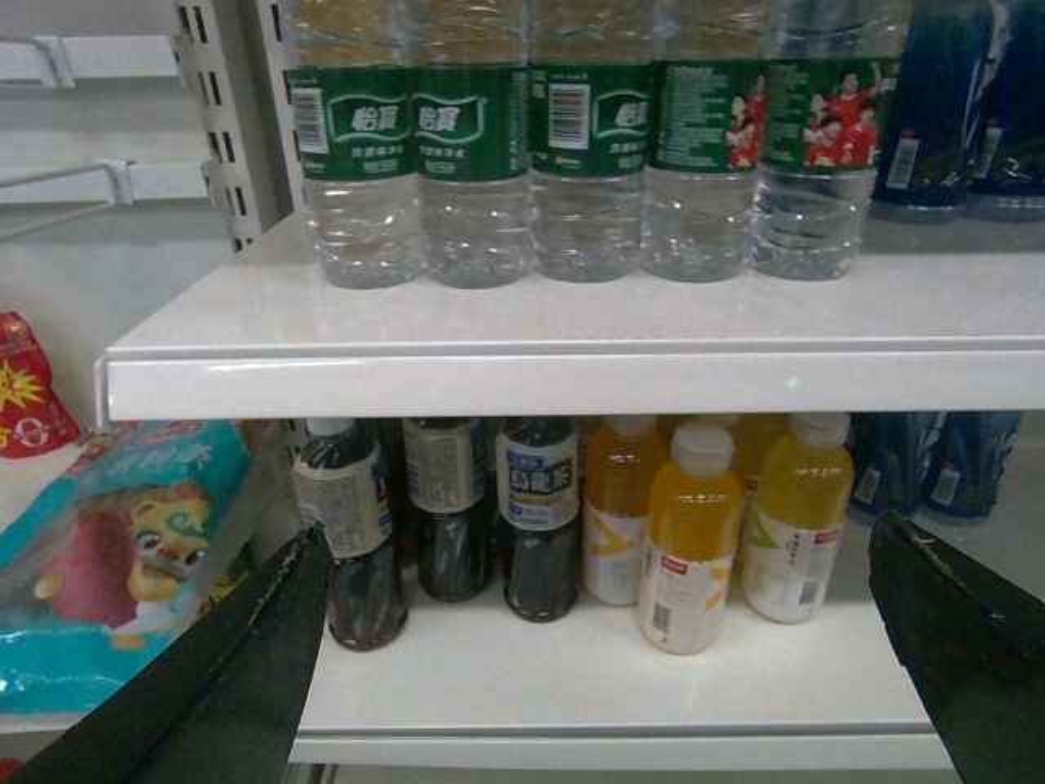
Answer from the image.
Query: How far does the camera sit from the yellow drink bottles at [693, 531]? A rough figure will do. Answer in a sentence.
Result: From where the picture was taken, the yellow drink bottles at [693, 531] are about 45 cm away.
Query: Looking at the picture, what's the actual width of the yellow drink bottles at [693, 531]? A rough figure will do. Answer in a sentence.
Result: To grasp the yellow drink bottles at [693, 531], the gripper must open about 6 cm.
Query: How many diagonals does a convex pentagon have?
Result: A convex pentagon has five diagonals.
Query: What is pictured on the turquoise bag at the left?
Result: It has a cartoon animal character printed on it.
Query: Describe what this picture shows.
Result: Two black gripper fingers reach towards white store shelves holding water bottles with green labels above and dark, orange and yellow drinks below, with colourful packages off to the left.
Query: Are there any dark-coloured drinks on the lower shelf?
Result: Yes, there are bottles of dark drink on the lower shelf.
